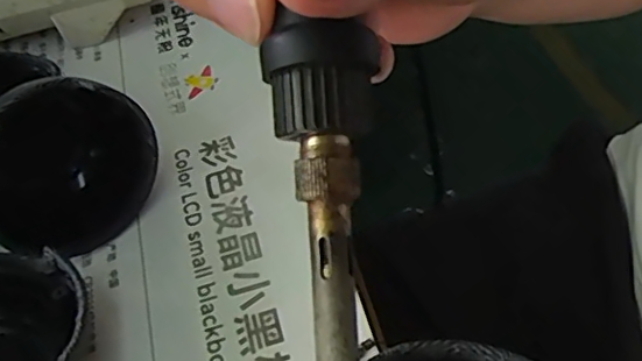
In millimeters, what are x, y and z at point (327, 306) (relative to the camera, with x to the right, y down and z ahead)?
(1, 24, 128)

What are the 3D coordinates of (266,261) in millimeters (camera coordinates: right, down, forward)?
(-19, 28, 229)

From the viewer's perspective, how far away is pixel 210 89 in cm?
28.5

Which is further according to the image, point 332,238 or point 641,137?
point 641,137

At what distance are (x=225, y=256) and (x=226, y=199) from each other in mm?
24

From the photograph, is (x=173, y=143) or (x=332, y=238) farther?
(x=173, y=143)

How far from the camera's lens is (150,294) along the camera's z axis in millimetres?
225

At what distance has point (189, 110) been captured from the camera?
27.9cm

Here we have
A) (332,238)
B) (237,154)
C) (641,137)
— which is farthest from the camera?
(641,137)

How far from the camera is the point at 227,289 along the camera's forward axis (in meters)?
0.224

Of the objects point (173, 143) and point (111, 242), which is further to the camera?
point (173, 143)

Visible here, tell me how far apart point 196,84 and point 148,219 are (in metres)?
0.071

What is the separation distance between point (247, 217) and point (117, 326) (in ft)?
0.188

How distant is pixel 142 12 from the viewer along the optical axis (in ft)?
1.034

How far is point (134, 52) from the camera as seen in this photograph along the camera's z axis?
304 millimetres

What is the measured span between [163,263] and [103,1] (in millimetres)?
129

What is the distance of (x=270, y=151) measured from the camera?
25.5 cm

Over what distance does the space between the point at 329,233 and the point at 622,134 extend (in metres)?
0.362

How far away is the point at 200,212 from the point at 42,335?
6.6 centimetres

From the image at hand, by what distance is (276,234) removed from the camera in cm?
23.4

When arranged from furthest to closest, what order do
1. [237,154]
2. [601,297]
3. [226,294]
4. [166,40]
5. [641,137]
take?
[641,137]
[601,297]
[166,40]
[237,154]
[226,294]

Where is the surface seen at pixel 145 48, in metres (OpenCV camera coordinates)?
(-0.082, -0.062, 0.305)

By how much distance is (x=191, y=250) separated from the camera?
0.769ft
